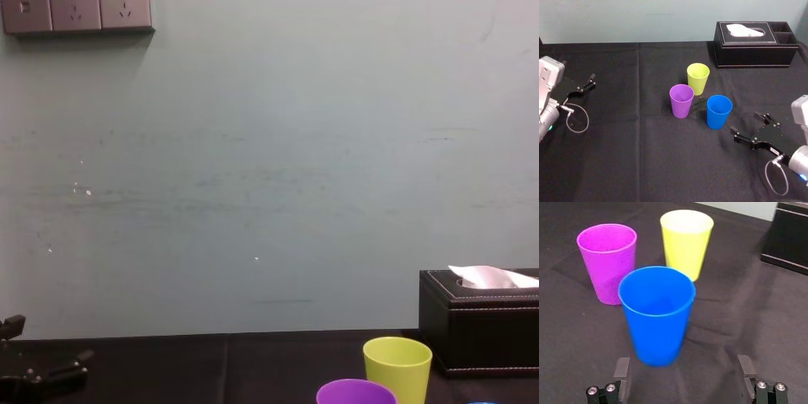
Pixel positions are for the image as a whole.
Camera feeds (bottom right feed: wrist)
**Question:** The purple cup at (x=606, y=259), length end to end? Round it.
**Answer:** 10 centimeters

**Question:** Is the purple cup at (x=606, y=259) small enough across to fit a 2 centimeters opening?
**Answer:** no

